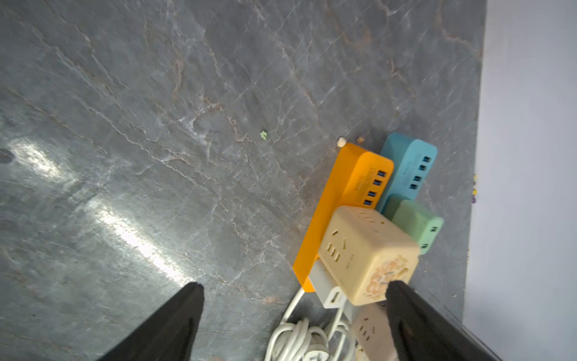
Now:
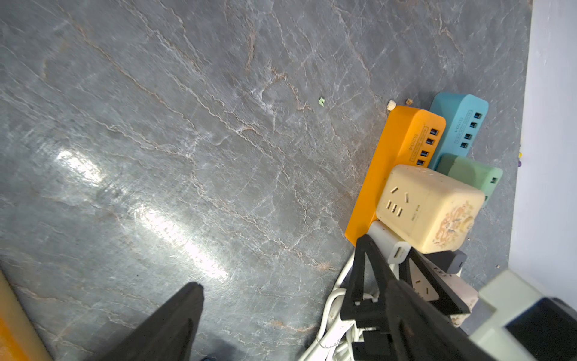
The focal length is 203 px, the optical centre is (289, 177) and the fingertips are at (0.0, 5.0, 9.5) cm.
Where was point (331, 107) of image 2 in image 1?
[275, 140]
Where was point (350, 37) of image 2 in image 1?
[295, 72]
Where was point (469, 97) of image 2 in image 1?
[417, 142]
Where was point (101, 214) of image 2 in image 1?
out of view
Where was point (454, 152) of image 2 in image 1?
[403, 192]
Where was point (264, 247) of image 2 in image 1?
[199, 281]
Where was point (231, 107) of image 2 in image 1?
[154, 135]
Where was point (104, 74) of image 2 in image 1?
out of view
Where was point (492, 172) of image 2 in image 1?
[432, 221]
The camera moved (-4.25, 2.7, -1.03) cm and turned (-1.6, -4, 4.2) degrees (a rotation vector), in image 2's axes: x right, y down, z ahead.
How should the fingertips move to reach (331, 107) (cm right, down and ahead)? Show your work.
Same point in image 1: (275, 140)
Lens distortion: small
Without the rotation = (275, 140) rotated by (1.6, 4, -4.2) degrees = (286, 135)
Shift in x = 286 - 331 = -45 px
Pixels from centre = 286 - 289 = -3 px
Depth = (focal length × move right - pixels from centre × move ahead) / shift = (203 × (-4.25) - (-3) × (-1.03)) / (-45) = (-862.75 - 3.09) / (-45) = -865.84 / (-45) = 19.2 cm
Right of the camera ≈ 3.9 cm
Down from the camera ≈ -6.3 cm
Offset = (right, down, depth) - fingertips = (3.9, -6.3, 19.2) - (0.0, 5.0, 9.5) = (3.9, -11.3, 9.7) cm
Between the fingers? no
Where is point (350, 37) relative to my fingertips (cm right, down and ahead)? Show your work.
Same point in image 1: (295, 72)
Lens distortion: small
Without the rotation = (295, 72) rotated by (1.6, 4, -4.2) degrees = (301, 64)
Shift in x = 301 - 350 = -49 px
Pixels from centre = 301 - 289 = 12 px
Depth = (focal length × move right - pixels from centre × move ahead) / shift = (203 × (-4.25) - 12 × (-1.03)) / (-49) = (-862.75 - (-12.36)) / (-49) = -850.39 / (-49) = 17.4 cm
Right of the camera ≈ 5.2 cm
Down from the camera ≈ -11.3 cm
Offset = (right, down, depth) - fingertips = (5.2, -11.3, 17.4) - (0.0, 5.0, 9.5) = (5.2, -16.3, 7.9) cm
Between the fingers? no
